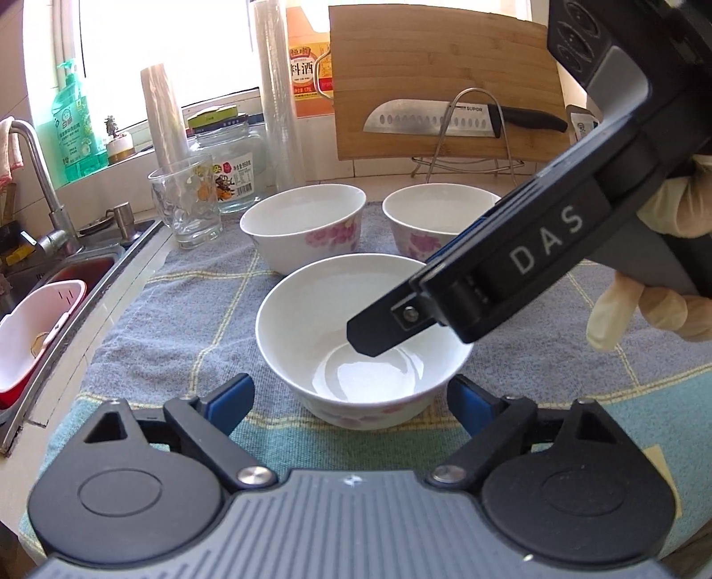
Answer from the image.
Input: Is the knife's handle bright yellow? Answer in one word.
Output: No.
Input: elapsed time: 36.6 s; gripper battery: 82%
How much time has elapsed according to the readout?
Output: 36.6 seconds
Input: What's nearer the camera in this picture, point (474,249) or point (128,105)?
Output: point (474,249)
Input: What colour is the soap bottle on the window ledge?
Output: The soap bottle is green.
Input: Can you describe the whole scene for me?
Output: This is a kitchen counter by a window, with three white bowls sitting on a cloth next to a sink. Behind them are a glass mug, a jar, a wooden board and a knife. A black gripper reaches in from the bottom, and another black device marked DAS comes in from the right, with gloved fingers beside it.
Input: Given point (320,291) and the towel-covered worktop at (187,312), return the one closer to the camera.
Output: point (320,291)
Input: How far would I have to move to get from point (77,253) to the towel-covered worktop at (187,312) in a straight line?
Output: 39.0 cm
